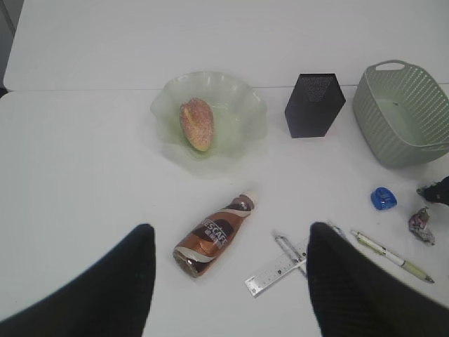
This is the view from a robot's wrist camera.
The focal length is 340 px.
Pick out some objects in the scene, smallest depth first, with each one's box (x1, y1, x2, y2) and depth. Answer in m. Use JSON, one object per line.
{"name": "brown bottle", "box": [173, 191, 255, 277], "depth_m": 0.496}
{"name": "white ruler", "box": [245, 237, 309, 297], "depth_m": 0.544}
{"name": "silver pen", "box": [351, 230, 434, 284], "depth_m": 0.591}
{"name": "crumpled wrapper", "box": [408, 207, 435, 246], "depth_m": 0.605}
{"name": "blue bottle cap", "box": [370, 187, 397, 211], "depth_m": 0.626}
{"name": "black plastic object", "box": [285, 74, 346, 138], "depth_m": 0.702}
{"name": "translucent green bowl", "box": [151, 72, 267, 173], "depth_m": 0.703}
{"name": "green plastic basket", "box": [353, 60, 449, 168], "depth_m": 0.779}

